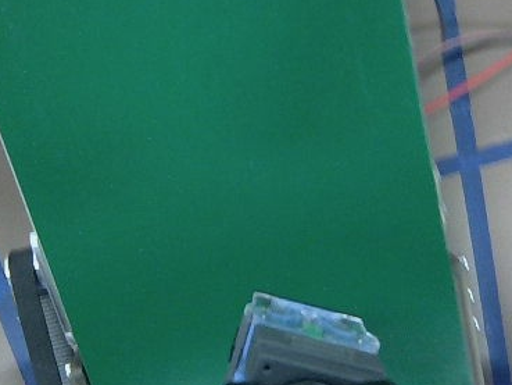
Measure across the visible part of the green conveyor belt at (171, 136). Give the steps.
Actual span ≈ 14.7 cm
Endpoints: (14, 165), (417, 92)
Span in the image = √((417 - 14)² + (165 - 92)²) = 410 px
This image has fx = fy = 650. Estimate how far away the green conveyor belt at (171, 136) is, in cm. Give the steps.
Depth = focal length × actual span / span in the image = 650 × 14.7 / 410 = 23.3 cm
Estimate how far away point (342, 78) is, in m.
0.233
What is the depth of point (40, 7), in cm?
21.7
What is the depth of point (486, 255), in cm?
33.2
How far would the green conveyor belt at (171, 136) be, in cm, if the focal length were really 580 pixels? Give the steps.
Depth = focal length × actual span / span in the image = 580 × 14.7 / 410 = 20.8 cm
